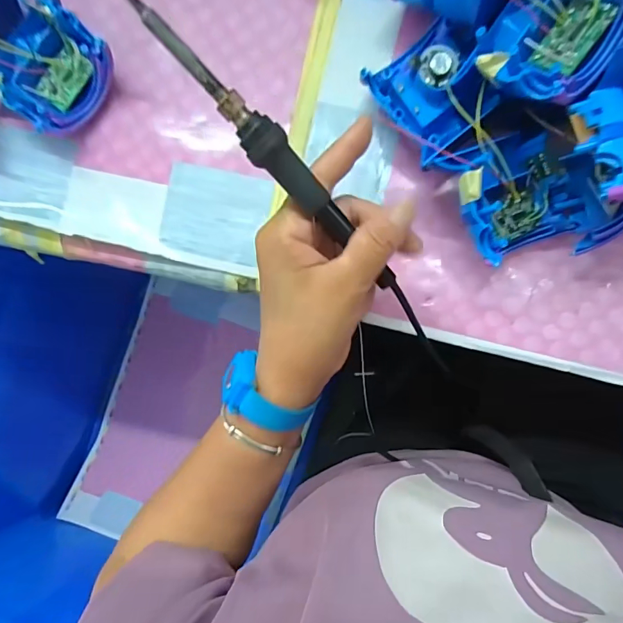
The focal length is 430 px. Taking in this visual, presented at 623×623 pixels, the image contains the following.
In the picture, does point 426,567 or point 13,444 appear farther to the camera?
point 13,444

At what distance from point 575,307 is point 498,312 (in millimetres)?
56

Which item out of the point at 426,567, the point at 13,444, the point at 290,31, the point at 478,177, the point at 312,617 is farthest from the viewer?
the point at 13,444

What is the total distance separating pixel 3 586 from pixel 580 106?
1.061 metres

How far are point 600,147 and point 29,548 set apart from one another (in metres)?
1.030

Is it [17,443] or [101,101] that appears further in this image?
[17,443]

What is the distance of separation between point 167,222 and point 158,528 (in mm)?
239

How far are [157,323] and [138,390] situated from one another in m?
0.145

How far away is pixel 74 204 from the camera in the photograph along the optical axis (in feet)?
1.272

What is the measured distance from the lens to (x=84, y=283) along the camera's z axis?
0.809 metres

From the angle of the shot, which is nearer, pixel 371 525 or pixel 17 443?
pixel 371 525

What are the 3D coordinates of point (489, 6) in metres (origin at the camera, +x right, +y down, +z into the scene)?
(0.117, -0.189, 0.299)

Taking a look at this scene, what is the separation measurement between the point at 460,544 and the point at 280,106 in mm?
342

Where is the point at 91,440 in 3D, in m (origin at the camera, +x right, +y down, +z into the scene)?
(-0.438, 0.274, 0.899)

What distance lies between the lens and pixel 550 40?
0.276 m

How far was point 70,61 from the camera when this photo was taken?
0.384m

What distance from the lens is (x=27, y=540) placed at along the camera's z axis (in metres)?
0.798

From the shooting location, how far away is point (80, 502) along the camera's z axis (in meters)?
0.866

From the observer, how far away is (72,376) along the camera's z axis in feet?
2.766

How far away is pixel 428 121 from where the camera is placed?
0.326 m

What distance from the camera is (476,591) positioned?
199 mm

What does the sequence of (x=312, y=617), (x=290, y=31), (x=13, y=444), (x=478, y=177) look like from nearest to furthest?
(x=312, y=617)
(x=478, y=177)
(x=290, y=31)
(x=13, y=444)

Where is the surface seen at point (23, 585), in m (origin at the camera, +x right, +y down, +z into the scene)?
(-0.527, 0.516, 0.789)
